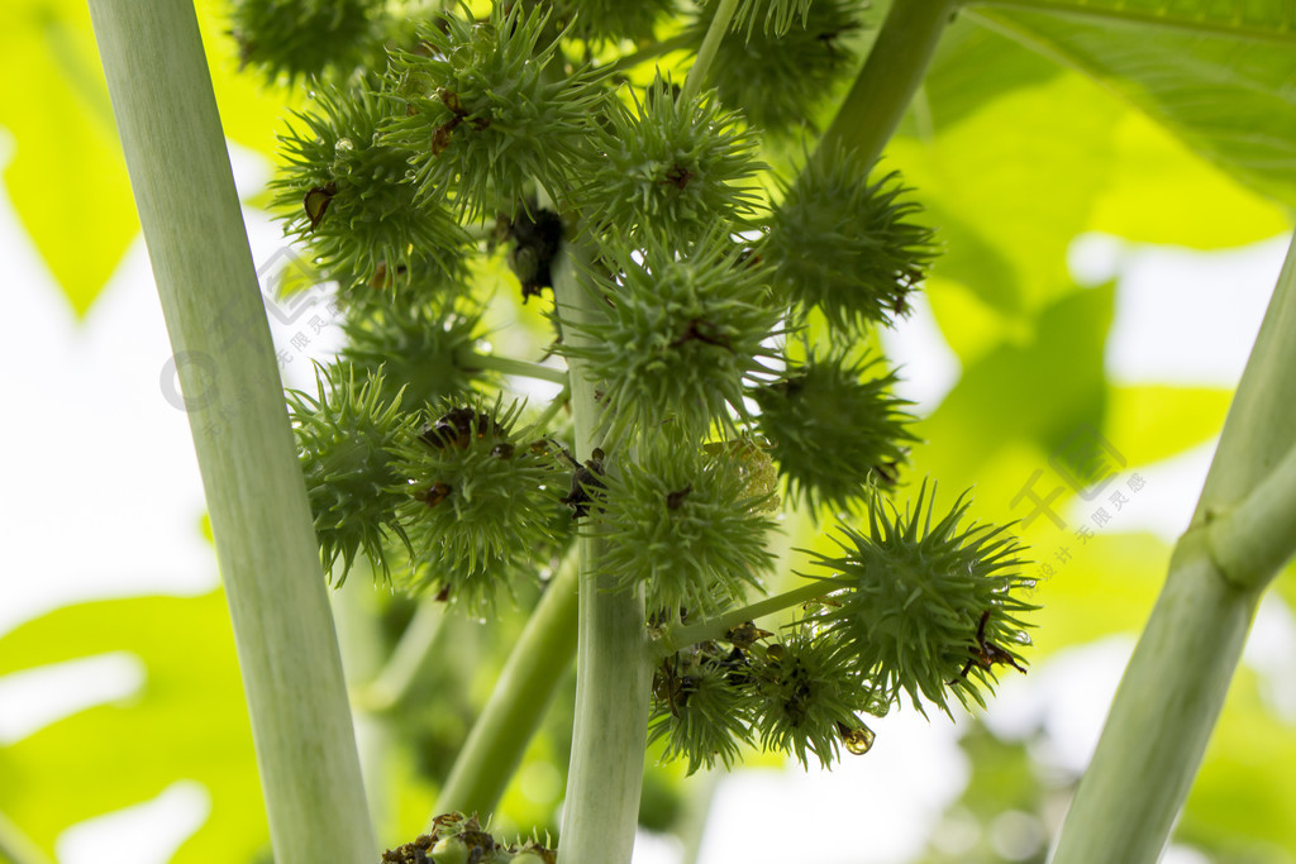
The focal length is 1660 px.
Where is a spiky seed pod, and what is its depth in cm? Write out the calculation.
Position in the image: (928, 601)
Endpoints: (843, 529), (1021, 668)
Span in pixels = √((1021 - 843)² + (668 - 529)²) = 226 px
Physical span ≈ 2.5 cm
Depth = focal length · physical span / span in pixels = 1660 · 2.5 / 226 = 18.4 cm
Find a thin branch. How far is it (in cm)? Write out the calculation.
Position in the image: (743, 615)
Endpoints: (660, 649), (832, 583)
Span in pixels = √((832 - 660)² + (649 - 583)²) = 184 px
Physical span ≈ 2.0 cm
Depth = focal length · physical span / span in pixels = 1660 · 2.0 / 184 = 18.0 cm
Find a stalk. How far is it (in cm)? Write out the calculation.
Position in the image: (517, 701)
Endpoints: (430, 827), (576, 561)
Span in pixels = √((576 - 430)² + (827 - 561)²) = 303 px
Physical span ≈ 4.2 cm
Depth = focal length · physical span / span in pixels = 1660 · 4.2 / 303 = 23.0 cm
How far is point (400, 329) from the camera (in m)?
0.22
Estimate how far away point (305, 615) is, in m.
0.17
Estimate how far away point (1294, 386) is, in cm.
17.7
